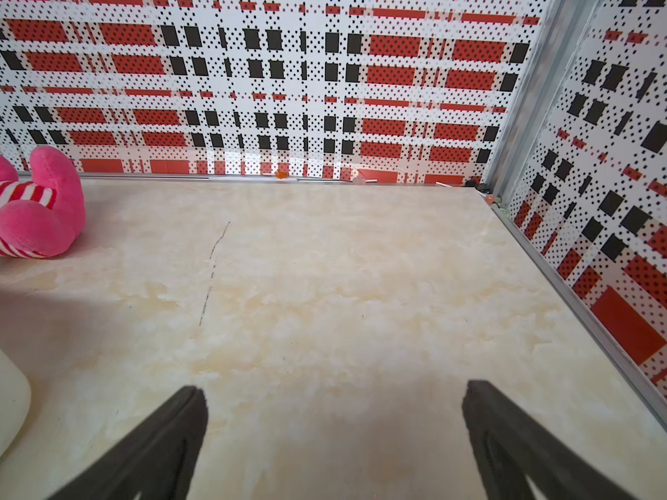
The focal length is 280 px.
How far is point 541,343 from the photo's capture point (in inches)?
9.92

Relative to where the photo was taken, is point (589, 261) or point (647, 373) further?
point (589, 261)

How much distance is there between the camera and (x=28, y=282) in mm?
273

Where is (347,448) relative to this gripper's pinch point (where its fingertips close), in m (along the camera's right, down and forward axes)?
(0.010, 0.072, 0.090)

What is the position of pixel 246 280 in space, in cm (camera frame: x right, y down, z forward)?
(-9.1, 3.0, 29.3)

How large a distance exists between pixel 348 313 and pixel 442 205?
0.249 m

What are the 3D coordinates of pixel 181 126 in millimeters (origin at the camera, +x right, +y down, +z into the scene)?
(-248, -188, 453)

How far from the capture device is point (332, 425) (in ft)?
0.642

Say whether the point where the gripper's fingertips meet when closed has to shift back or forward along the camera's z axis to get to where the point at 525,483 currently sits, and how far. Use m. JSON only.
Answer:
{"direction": "back", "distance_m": 0.017}

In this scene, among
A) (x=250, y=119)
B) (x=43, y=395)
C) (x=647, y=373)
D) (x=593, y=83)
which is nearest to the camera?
(x=43, y=395)

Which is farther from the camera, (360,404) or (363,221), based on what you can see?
(363,221)

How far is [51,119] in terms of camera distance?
1.432 feet

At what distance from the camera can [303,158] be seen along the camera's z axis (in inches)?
19.23

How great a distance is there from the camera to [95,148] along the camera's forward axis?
18.37 inches

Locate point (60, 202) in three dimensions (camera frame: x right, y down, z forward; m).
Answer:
(-0.283, -0.046, 0.285)

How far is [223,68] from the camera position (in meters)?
0.405

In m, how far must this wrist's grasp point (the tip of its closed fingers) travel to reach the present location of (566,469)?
0.061

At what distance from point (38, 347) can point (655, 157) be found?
0.577 meters

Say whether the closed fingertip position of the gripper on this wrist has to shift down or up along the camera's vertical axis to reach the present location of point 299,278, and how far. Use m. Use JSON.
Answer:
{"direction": "up", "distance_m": 0.021}

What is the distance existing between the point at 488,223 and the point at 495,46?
23.1 centimetres

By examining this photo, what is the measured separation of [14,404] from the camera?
0.536 feet

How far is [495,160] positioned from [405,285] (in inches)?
12.67

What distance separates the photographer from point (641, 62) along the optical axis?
28.8 cm

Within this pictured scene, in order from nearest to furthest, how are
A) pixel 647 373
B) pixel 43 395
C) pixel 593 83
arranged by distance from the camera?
pixel 43 395 < pixel 647 373 < pixel 593 83

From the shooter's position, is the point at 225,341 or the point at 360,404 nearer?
the point at 360,404

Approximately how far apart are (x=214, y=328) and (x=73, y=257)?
0.647 ft

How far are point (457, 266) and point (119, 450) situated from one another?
1.057ft
